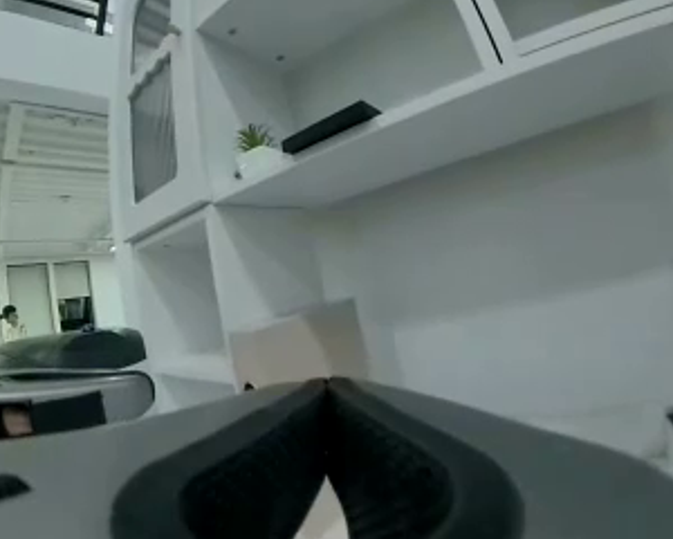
Question: Estimate the camera's range to the surface at column 241, row 400.
Answer: About 0.097 metres.

Question: Which of the surface at column 72, row 192 and the surface at column 357, row 198 is at the greater distance from the camera?
Answer: The surface at column 72, row 192.

Question: For the surface at column 402, row 198 and the surface at column 312, row 322, how much farther from the camera is the first?
Answer: About 0.079 metres.

Question: the depth at the surface at column 344, row 297?
Answer: About 0.666 metres.

Question: What is the depth value of the surface at column 286, row 117?
Answer: About 0.644 metres.

Question: I'm wondering how far the surface at column 312, row 322 is from the surface at column 286, row 117.
Answer: About 0.417 metres.

